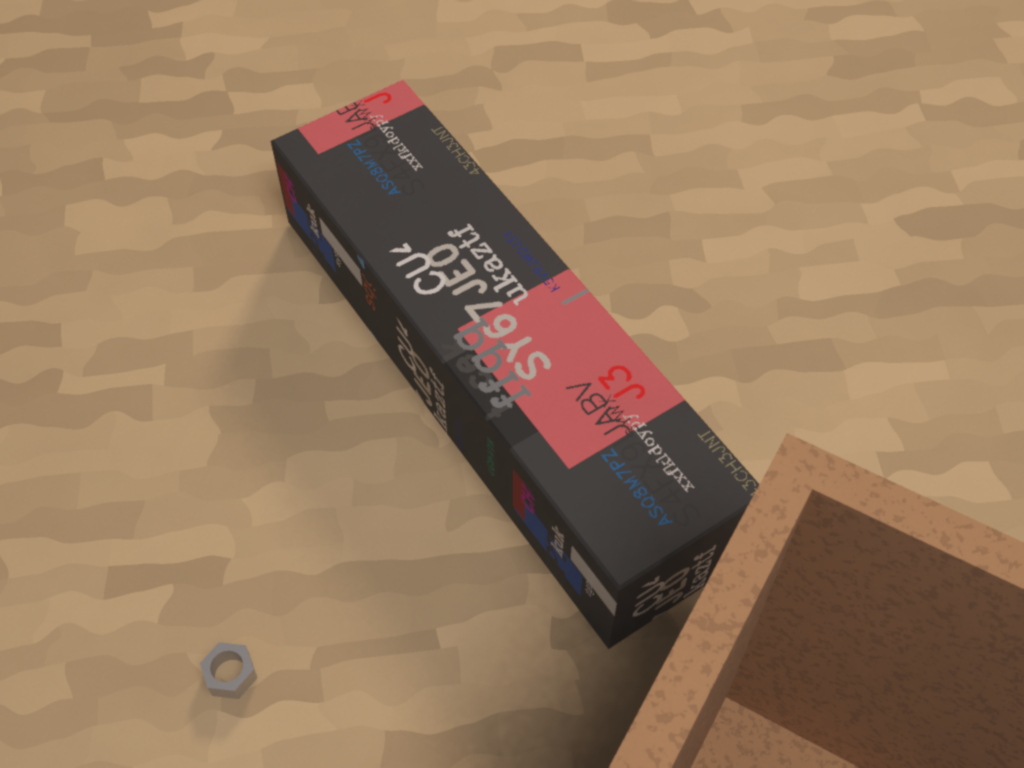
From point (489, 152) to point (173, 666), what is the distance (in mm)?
208

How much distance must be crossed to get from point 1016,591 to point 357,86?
31.6 cm

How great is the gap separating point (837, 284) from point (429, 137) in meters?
0.142

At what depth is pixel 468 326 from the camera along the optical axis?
36.4 centimetres

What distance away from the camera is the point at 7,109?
1.531ft

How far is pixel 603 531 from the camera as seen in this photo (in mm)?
329

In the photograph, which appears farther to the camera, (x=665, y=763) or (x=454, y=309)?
(x=454, y=309)

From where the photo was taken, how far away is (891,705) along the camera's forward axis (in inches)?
11.74

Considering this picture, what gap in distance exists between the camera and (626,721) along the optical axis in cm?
34.4

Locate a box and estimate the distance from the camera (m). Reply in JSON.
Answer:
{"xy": [515, 360], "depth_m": 0.358}

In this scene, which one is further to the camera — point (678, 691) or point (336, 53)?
point (336, 53)

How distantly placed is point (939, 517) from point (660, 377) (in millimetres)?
122

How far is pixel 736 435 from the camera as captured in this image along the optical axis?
15.46 inches

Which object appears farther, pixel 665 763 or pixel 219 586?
pixel 219 586

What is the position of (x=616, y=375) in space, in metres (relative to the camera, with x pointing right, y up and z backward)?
(0.029, 0.002, -0.355)

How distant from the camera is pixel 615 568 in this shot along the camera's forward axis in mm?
324

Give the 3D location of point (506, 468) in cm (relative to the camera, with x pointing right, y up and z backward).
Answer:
(-0.2, -2.3, -35.4)

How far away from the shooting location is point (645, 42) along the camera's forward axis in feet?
1.596
